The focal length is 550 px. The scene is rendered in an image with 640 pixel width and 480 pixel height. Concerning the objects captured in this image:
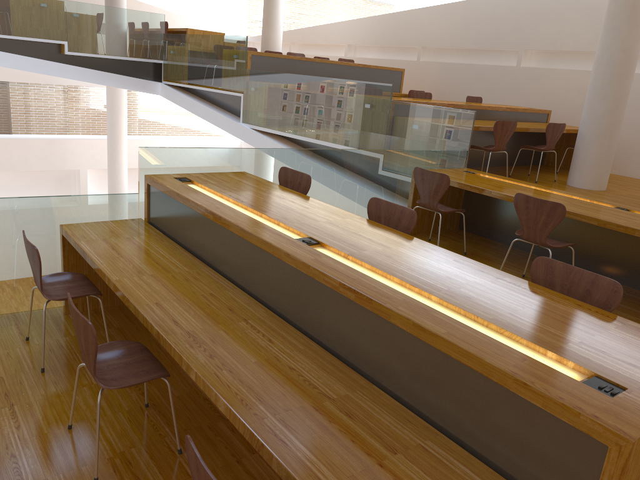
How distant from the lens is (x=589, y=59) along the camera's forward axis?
26.9ft

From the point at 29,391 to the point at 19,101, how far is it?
1202cm

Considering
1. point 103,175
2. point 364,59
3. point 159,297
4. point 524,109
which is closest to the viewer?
point 159,297

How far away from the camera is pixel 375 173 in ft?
15.9

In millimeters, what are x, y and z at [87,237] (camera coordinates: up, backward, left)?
(17, -3312, 1391)

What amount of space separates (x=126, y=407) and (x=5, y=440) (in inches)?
20.7

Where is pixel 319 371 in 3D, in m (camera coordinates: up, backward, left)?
(-0.49, -2.07, 0.00)

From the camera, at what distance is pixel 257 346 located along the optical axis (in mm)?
2212

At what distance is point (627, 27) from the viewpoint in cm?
582

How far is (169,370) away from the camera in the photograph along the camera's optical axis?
10.2 ft

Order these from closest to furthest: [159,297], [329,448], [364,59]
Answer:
1. [329,448]
2. [159,297]
3. [364,59]

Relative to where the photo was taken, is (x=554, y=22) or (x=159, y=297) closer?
(x=159, y=297)

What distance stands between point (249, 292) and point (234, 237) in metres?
0.29

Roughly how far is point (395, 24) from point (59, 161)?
850cm

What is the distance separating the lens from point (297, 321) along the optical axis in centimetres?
240

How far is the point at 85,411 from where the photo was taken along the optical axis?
2.68 m

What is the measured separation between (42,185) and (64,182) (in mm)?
512

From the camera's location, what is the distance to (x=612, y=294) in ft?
7.04

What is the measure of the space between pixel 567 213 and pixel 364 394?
8.45 ft

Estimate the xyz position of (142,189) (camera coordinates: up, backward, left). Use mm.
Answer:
(345, -3798, 1219)

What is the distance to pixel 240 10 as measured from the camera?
15333mm

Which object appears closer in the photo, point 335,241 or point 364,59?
point 335,241

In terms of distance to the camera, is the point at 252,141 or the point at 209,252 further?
the point at 252,141
